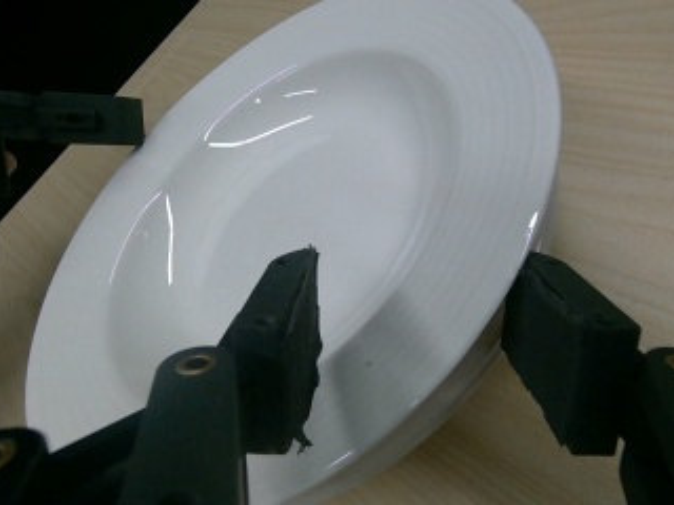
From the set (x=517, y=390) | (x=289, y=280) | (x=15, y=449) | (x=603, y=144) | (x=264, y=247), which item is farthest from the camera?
(x=264, y=247)

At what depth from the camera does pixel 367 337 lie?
104 millimetres

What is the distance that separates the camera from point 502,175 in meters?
0.10

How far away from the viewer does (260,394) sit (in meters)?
0.07

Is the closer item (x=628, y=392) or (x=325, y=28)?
(x=628, y=392)

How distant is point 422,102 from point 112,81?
41.3 cm

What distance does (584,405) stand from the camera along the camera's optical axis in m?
0.07

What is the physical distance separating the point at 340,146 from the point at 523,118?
0.11 m

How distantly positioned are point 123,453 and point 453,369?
2.20 inches

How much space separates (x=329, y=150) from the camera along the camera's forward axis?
203 mm

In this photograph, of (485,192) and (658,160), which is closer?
(485,192)

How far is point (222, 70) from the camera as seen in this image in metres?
0.24

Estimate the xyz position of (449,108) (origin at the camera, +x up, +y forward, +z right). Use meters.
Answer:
(0.045, 0.140, 0.035)

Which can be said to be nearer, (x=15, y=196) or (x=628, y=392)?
(x=628, y=392)

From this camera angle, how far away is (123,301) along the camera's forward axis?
0.20m

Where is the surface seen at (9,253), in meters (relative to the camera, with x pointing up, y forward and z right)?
(-0.001, 0.350, -0.237)

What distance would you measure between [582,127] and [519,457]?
12.7cm

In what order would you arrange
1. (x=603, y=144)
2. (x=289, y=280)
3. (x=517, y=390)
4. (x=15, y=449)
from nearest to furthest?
(x=15, y=449), (x=289, y=280), (x=517, y=390), (x=603, y=144)

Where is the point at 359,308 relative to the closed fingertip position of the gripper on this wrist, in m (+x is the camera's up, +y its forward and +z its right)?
(-0.012, 0.043, -0.010)

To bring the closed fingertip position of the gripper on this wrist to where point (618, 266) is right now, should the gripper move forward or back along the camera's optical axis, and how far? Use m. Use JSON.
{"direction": "forward", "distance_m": 0.031}

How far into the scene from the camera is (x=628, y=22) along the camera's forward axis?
0.19 m

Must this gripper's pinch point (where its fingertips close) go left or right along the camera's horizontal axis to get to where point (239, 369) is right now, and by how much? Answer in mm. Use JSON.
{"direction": "left", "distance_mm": 32}

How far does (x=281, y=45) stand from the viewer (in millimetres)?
222

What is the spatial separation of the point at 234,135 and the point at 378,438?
0.584 ft

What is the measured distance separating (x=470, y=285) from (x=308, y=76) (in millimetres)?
150

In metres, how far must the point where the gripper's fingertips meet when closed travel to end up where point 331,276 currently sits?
0.06

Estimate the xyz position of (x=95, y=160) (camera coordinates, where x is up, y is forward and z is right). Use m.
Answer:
(0.070, 0.361, -0.182)
